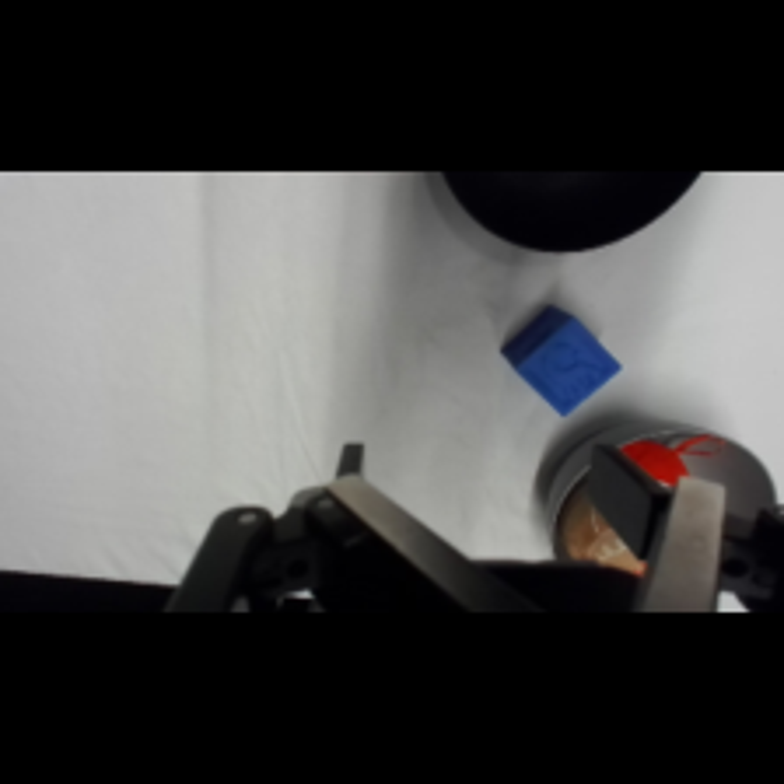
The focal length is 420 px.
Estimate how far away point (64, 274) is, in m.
0.344
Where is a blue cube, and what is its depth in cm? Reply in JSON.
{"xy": [561, 358], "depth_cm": 30.5}
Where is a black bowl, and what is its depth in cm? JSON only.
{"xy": [561, 208], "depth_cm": 30.0}
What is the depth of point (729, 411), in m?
0.370
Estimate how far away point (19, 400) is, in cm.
38.2
